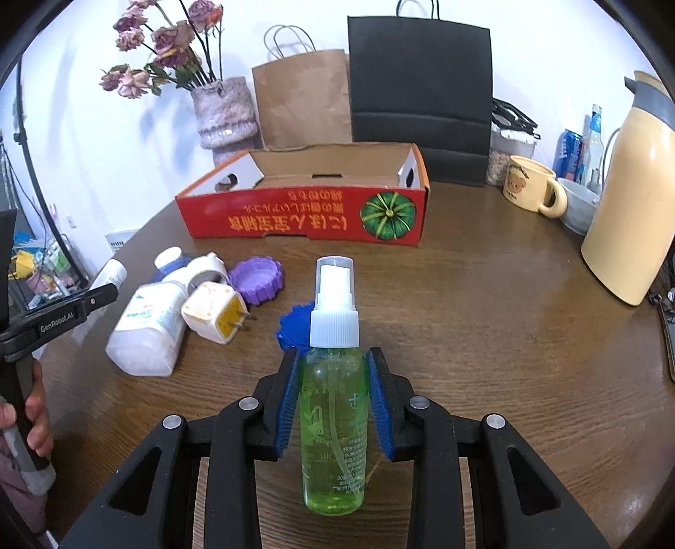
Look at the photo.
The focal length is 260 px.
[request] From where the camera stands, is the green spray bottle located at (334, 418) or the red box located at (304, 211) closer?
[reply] The green spray bottle, I think.
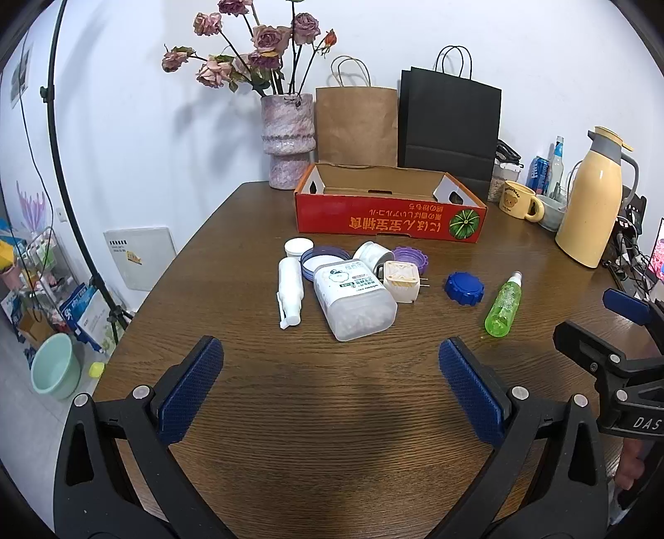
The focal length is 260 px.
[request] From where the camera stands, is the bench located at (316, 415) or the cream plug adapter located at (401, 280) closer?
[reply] The bench, I think.
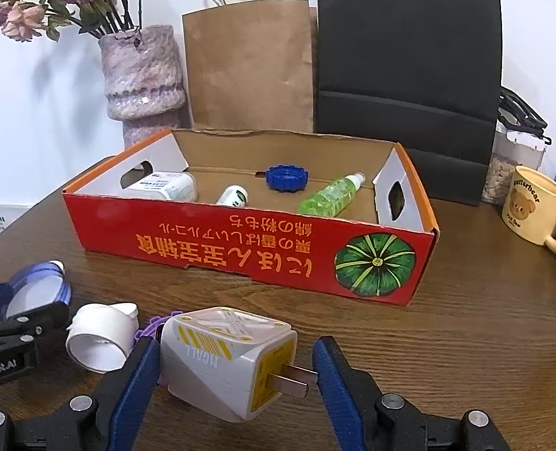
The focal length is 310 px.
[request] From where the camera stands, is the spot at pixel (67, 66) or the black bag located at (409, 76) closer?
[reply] The black bag located at (409, 76), I think.
